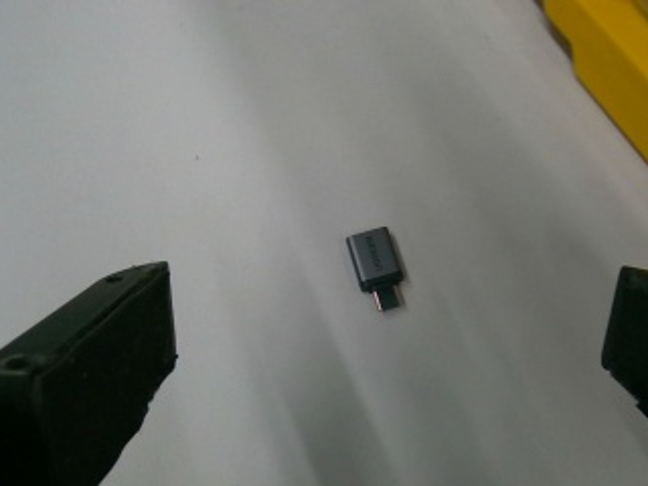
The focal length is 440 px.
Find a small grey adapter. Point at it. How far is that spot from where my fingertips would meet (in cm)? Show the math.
Where the fingertips would meet: pixel (378, 268), depth ~ 11.2 cm
Small grey adapter: pixel (377, 266), depth ~ 14.2 cm
Ahead = object depth - fingertip depth = 14.2 - 11.2 = 3.0 cm
Right of the fingertips ~ 0.2 cm
Down from the fingertips ~ 0.1 cm
Straight-line distance = sqrt(ahead**2 + right**2 + down**2) = sqrt(3.0**2 + 0.2**2 + 0.1**2) = 3.0 cm
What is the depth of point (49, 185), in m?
0.16
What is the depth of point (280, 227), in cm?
15.5
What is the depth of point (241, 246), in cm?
15.3
